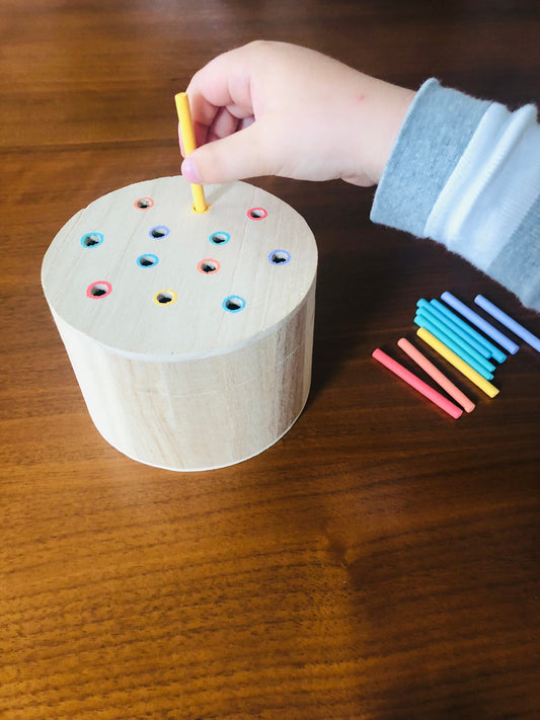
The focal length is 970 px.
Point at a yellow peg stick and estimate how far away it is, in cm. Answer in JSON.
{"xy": [189, 146], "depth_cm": 40.0}
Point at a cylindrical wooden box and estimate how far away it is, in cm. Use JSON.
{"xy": [187, 318], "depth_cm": 37.2}
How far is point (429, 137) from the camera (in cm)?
37.8
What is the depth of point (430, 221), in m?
0.389
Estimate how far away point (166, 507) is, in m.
0.397
